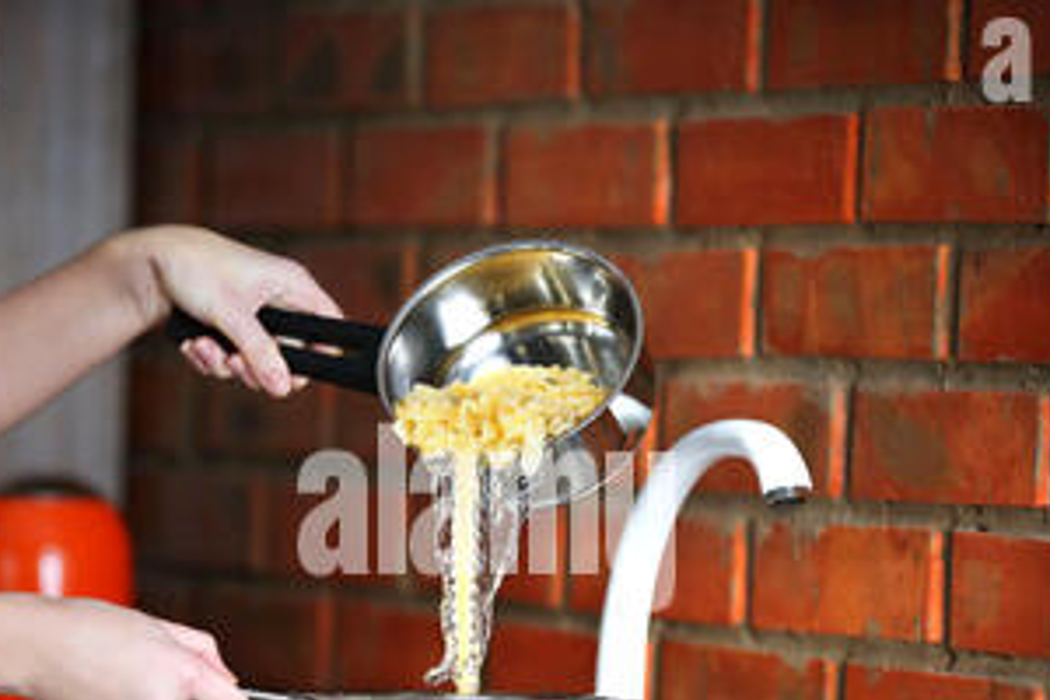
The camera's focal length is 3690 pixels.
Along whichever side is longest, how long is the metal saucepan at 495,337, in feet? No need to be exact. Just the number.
1
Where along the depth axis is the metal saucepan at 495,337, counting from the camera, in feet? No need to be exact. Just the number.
9
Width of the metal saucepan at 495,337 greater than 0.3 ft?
yes
